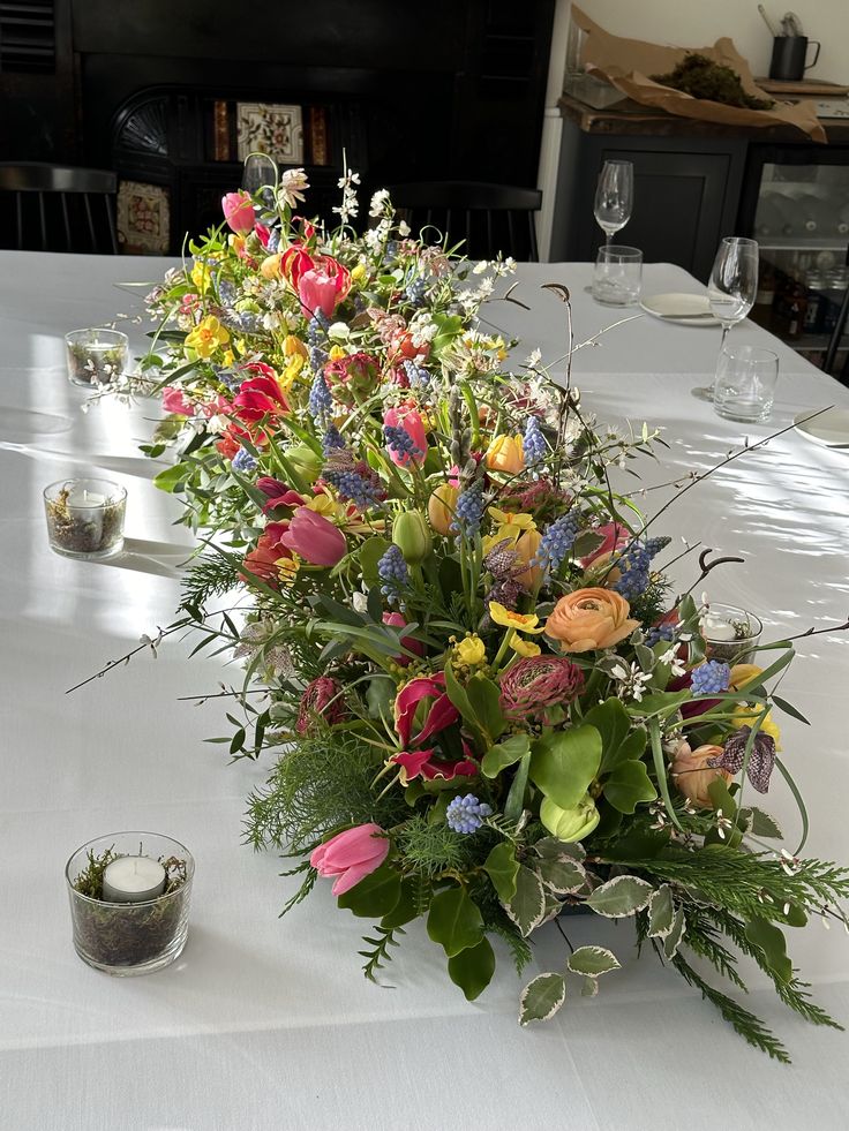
Q1. what depth is the wine glass at (731, 289) at
Use metres. Number only.
A1. 2.63

Q2. How far does the camera sit from the brown paper bag? Use metres. Number only.
A2. 4.08

Q3. Depth to the dark cabinet, please. Use metres. Number only.
A3. 4.23

Q4. How far into the scene is the spot at pixel (728, 385), counting from the camera? Use metres. Number only.
A4. 2.59

Q5. Calculate the distance from the wine glass at (731, 289) to the white plate at (680, 309). Use metres. Number only.
A5. 0.34

Q6. Depth to the white plate at (680, 309), please. Use metres. Number only.
A6. 2.97

